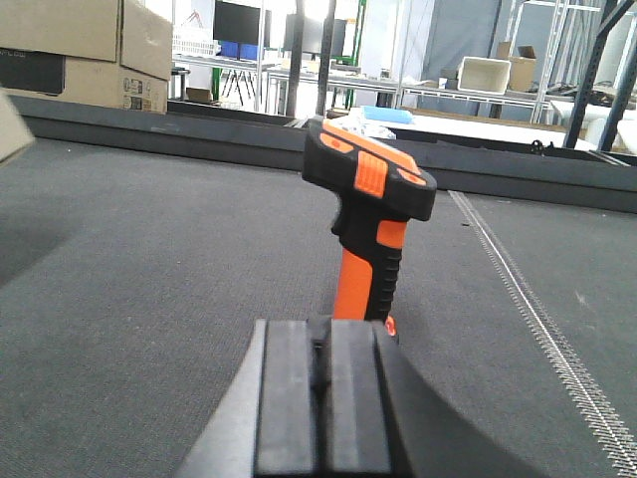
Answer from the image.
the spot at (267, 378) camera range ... 9.7 centimeters
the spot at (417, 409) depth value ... 8.6 centimeters
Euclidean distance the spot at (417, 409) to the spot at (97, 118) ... 104.0 centimeters
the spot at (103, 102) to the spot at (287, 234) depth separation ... 34.7 centimeters
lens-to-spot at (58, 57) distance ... 98.4 centimeters
